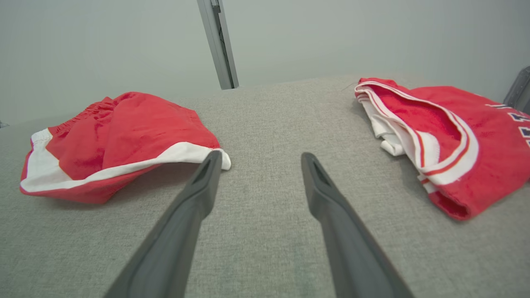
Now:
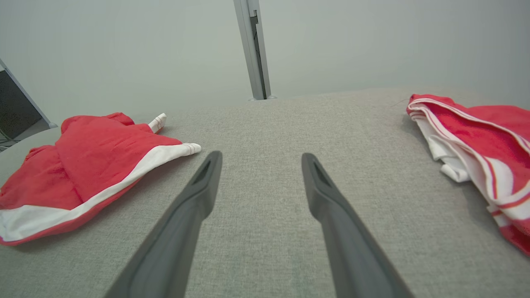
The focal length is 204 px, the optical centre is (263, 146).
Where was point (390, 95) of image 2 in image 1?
[345, 81]
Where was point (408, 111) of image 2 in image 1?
[356, 94]
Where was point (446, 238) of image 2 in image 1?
[380, 206]
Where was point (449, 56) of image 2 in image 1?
[405, 46]
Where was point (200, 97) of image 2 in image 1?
[165, 89]
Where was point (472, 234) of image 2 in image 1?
[404, 201]
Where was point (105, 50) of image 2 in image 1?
[57, 42]
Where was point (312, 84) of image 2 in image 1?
[279, 74]
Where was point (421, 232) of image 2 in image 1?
[358, 203]
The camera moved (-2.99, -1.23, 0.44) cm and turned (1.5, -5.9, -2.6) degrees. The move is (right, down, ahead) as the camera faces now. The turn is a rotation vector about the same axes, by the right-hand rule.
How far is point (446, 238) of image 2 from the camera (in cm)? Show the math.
Same point in image 1: (380, 206)
Lens distortion: too large to triangulate
Depth by eye ≈ 14.8 cm
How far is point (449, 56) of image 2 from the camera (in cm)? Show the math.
Same point in image 1: (405, 46)
Lens distortion: too large to triangulate
Depth by eye ≈ 56.5 cm
